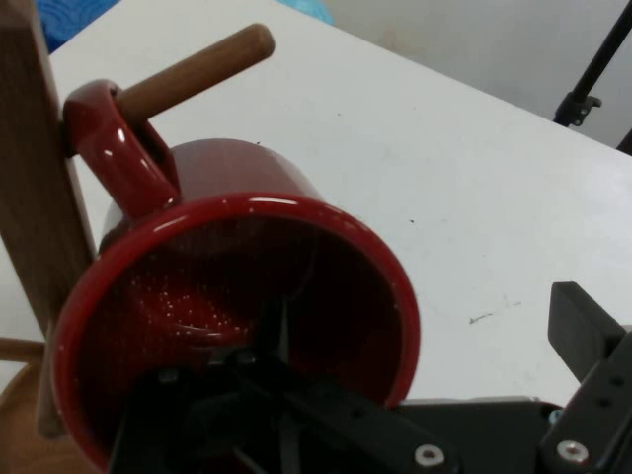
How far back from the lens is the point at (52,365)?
0.147 meters
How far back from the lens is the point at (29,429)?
0.349 meters
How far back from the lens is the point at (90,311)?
0.146 meters
